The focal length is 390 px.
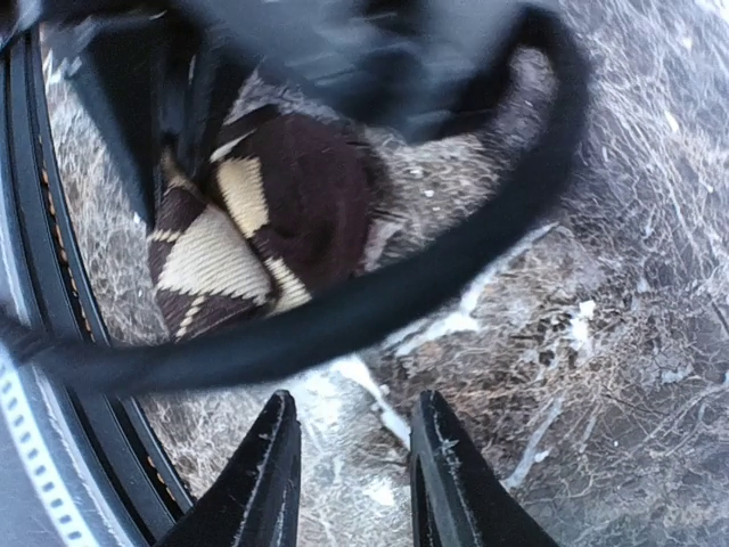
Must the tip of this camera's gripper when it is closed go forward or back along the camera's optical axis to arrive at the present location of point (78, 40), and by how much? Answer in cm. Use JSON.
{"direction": "back", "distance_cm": 2.1}

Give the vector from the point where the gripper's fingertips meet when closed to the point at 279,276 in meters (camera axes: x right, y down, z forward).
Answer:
(-0.024, -0.029, 0.042)

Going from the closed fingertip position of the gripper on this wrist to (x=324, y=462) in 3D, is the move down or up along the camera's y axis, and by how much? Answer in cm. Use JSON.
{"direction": "down", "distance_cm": 3.9}

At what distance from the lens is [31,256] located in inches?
6.81

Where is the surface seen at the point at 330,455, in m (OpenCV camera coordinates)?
(-0.008, 0.066, 0.132)

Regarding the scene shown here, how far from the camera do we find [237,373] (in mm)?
139

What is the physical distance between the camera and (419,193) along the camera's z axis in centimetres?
13.3

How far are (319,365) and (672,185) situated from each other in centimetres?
15.2

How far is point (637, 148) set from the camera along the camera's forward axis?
11.7 centimetres

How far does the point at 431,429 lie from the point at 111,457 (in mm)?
169

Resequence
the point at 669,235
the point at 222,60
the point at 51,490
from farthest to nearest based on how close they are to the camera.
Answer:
the point at 51,490 → the point at 669,235 → the point at 222,60

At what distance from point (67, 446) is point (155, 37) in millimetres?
198

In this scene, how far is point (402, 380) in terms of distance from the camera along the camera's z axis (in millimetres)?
129

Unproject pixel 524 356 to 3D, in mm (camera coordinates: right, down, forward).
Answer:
(58, 28, 122)

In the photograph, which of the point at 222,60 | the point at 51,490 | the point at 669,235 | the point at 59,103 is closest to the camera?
the point at 222,60

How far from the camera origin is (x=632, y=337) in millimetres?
114

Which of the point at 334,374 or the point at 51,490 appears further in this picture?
the point at 51,490

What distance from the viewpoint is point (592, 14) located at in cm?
12.2

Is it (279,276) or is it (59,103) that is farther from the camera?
(59,103)

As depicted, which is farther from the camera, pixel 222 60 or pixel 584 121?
pixel 584 121

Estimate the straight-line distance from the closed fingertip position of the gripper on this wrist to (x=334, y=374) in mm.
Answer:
54

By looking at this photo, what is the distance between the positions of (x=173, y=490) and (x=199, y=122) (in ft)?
0.498

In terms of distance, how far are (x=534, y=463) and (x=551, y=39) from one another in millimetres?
164

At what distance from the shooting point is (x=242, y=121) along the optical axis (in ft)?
0.487

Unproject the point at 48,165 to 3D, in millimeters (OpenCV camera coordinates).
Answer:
(-179, -64, 175)

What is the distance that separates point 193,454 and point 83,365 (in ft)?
0.243

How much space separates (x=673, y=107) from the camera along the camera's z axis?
0.372 feet
